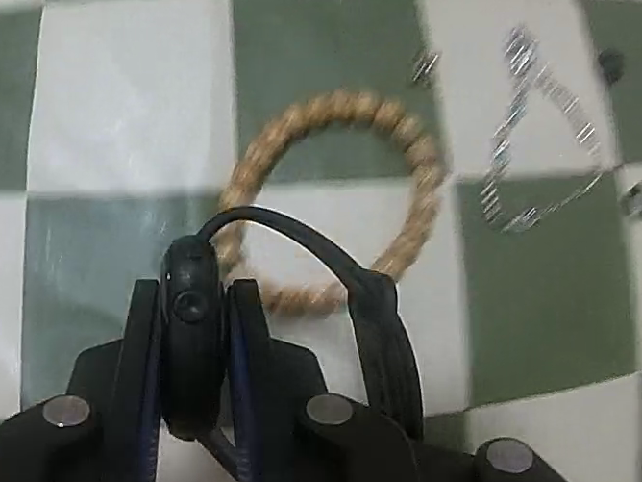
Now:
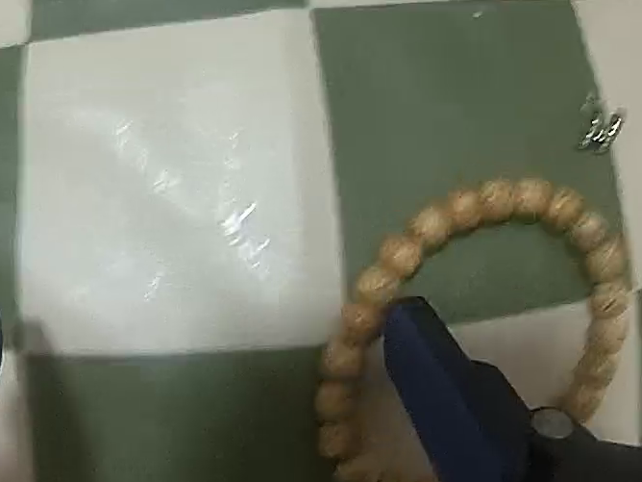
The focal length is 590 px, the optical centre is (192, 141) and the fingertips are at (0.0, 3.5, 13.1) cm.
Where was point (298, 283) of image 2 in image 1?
[206, 153]
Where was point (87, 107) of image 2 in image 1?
[80, 45]
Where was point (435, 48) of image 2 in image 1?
[311, 15]
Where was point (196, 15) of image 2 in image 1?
out of view
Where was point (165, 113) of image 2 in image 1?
[131, 49]
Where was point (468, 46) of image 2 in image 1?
[334, 16]
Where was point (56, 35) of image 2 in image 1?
out of view
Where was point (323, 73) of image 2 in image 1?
[233, 28]
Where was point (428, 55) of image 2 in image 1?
[305, 19]
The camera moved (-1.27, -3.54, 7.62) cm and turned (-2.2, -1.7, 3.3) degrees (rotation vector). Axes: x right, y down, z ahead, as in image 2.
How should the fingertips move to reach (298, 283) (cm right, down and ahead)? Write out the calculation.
In image 1: (206, 153)
Lens distortion: small
Without the rotation = (206, 153) rotated by (2.2, 1.7, -3.3) degrees = (224, 129)
Shift in y = 129 - 283 = -154 px
Pixels from centre = 129 - 141 = -12 px
Depth = (focal length * move down - pixels from centre * move ahead) / shift = (590 * (-3.54) - (-12) * 7.62) / (-154) = (-2088.6 - (-91.44)) / (-154) = -1997.16 / (-154) = 13.0 cm
Right of the camera = (x - centre x) * depth / focal length = (298 - 192) * 13.0 / 590 = 2.3 cm
Down from the camera = (y - centre y) * depth / focal length = (283 - 141) * 13.0 / 590 = 3.1 cm
From the fingertips = (right, down, depth) - fingertips = (2.3, 3.1, 13.0) - (0.0, 3.5, 13.1) = (2.3, -0.4, -0.1) cm
Is that point where the fingertips would close? maybe
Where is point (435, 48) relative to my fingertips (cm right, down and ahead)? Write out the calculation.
In image 1: (311, 15)
Lens distortion: too large to triangulate
Depth by eye ~ 13.6 cm
Right of the camera ~ 6.0 cm
Down from the camera ~ -2.3 cm
From the fingertips = (right, down, depth) - fingertips = (6.0, -2.3, 13.6) - (0.0, 3.5, 13.1) = (6.0, -5.8, 0.5) cm
Is that point where the fingertips would close? no
